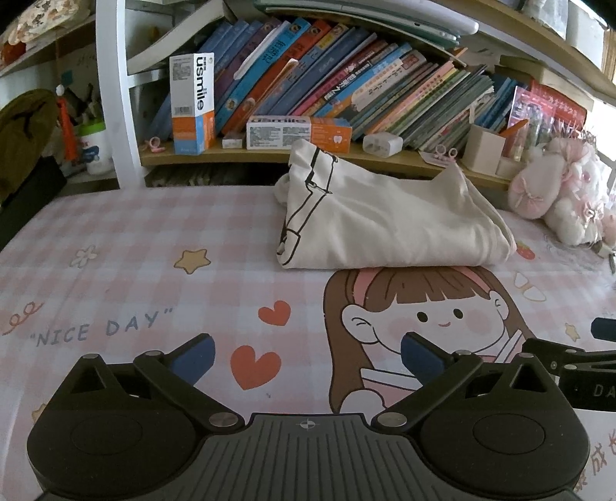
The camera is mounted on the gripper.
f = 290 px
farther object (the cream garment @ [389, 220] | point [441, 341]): the cream garment @ [389, 220]
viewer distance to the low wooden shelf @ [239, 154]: 366 mm
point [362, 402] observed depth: 165 mm
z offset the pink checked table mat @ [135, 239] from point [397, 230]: 36 mm
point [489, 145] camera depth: 366 mm
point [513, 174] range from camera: 388 mm
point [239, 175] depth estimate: 452 mm
